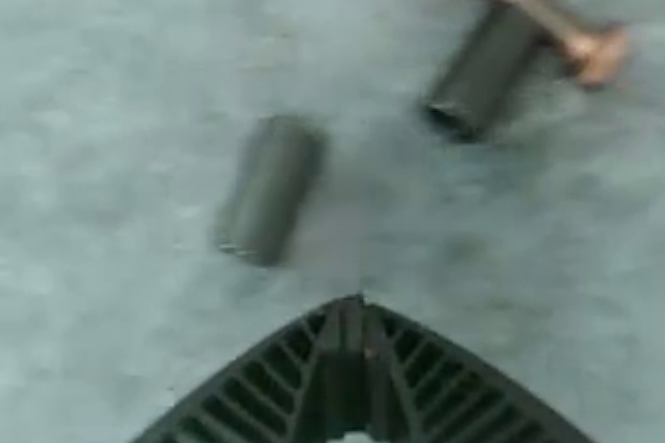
How wide do my fingers need to spread to hold the lone sleeve? [centimeters] Just the number.
=> 1.8
How big is the lone sleeve along its longest side? [centimeters] Just the number.
=> 3.7
So how far away from us is the lone sleeve in this picture? [centimeters] Just the number.
=> 20.9
